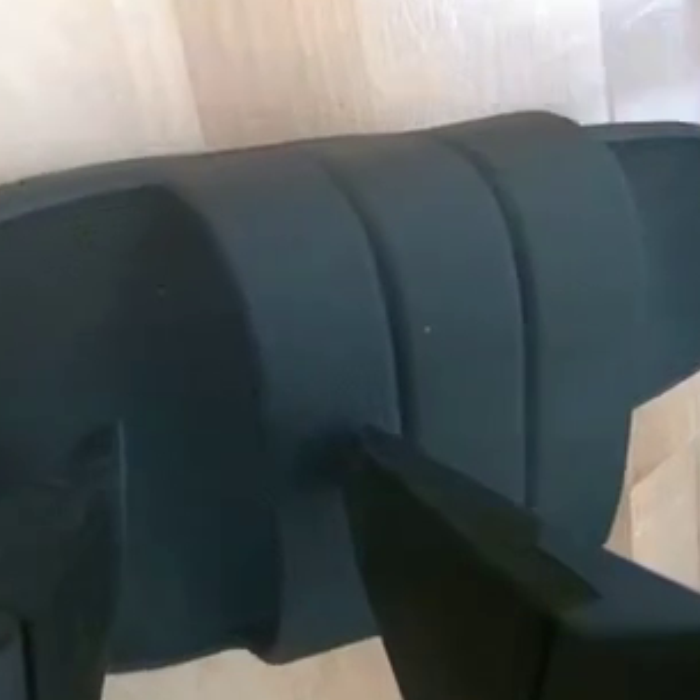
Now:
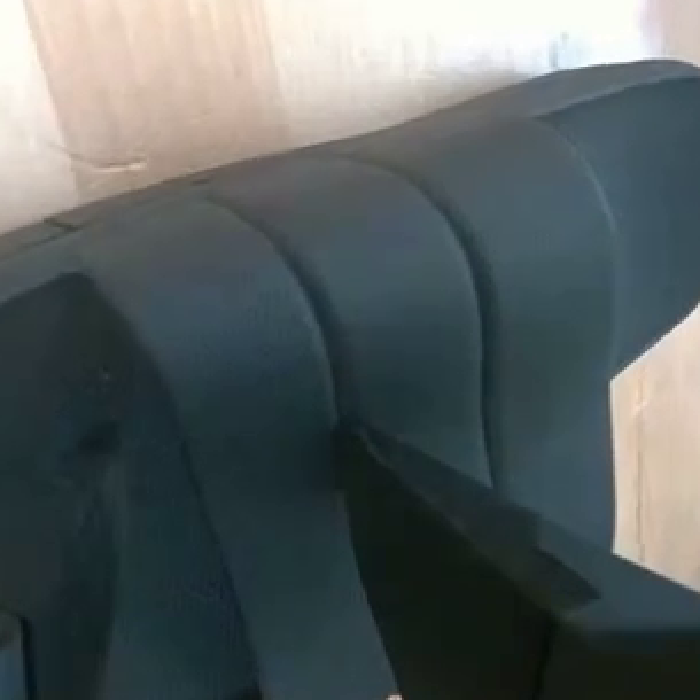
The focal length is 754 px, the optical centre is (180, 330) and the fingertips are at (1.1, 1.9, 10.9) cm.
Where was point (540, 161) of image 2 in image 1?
[587, 168]
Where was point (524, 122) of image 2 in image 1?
[583, 137]
